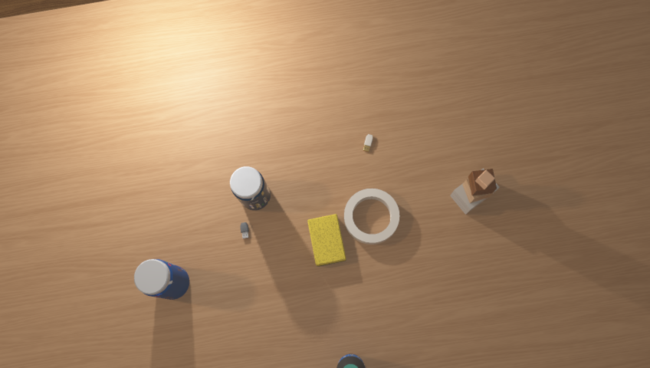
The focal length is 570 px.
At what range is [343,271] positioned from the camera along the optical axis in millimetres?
1111

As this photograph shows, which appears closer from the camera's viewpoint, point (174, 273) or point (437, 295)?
point (174, 273)

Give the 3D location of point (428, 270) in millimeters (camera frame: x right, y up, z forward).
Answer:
(201, -168, 1104)

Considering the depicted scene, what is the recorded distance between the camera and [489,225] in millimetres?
1121

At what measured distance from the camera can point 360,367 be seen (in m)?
0.939

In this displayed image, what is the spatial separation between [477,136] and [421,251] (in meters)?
0.270

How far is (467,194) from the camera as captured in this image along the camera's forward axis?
1082 mm

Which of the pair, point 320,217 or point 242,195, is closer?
point 242,195

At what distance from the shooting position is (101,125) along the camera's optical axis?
121.2 centimetres

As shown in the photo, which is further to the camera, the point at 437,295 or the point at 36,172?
the point at 36,172

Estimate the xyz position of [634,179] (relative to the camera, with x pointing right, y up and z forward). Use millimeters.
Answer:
(617, 8, 1131)

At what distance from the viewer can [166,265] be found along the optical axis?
1.012 m

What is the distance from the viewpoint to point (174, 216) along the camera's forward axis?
3.787 ft

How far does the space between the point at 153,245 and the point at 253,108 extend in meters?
0.350

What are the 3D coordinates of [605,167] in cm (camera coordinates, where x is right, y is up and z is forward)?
(56.3, 3.3, 114.0)

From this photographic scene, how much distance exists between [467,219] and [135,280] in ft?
2.092

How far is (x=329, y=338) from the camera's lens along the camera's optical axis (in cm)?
108.1

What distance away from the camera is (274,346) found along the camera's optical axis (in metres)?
1.081

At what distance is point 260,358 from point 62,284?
0.424 m

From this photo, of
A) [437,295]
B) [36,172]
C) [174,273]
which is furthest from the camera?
[36,172]

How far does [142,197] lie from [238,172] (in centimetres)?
24.7

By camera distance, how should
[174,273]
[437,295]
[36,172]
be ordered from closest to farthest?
[174,273] → [437,295] → [36,172]

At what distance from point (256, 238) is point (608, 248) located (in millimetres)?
689
